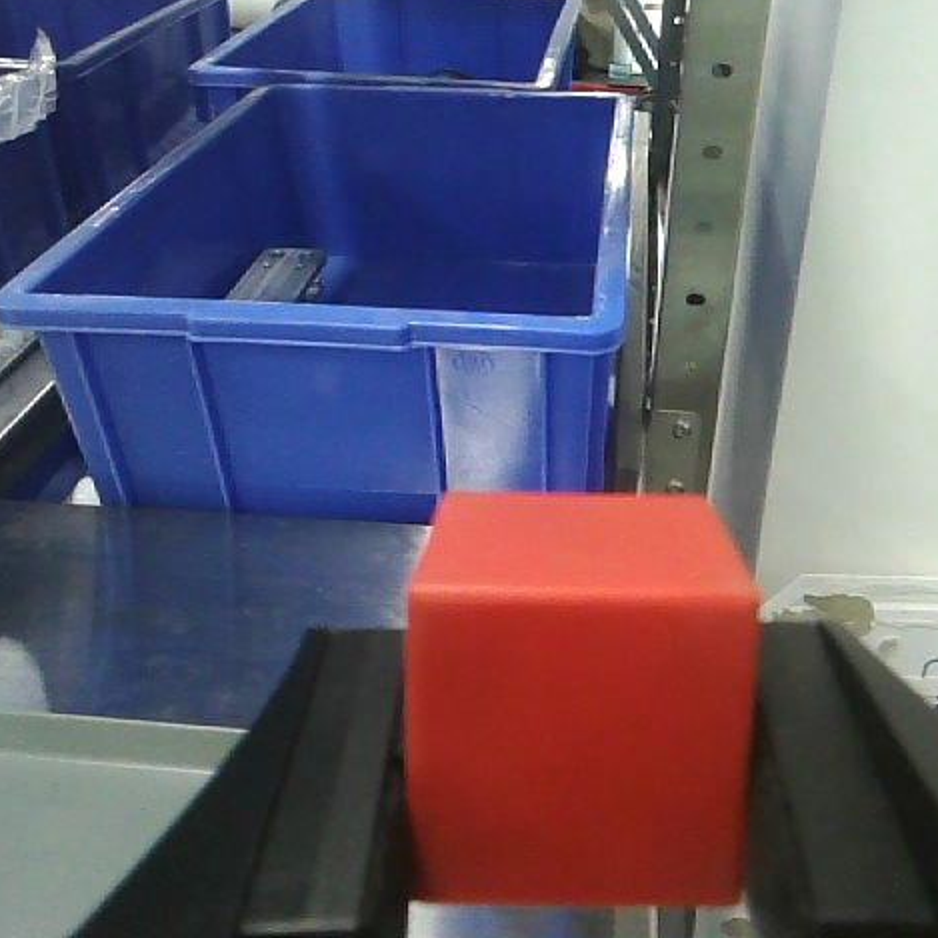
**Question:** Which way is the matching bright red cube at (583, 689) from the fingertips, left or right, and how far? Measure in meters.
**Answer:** right 0.001 meters

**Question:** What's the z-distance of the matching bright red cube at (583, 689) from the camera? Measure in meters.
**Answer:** about 0.090 meters

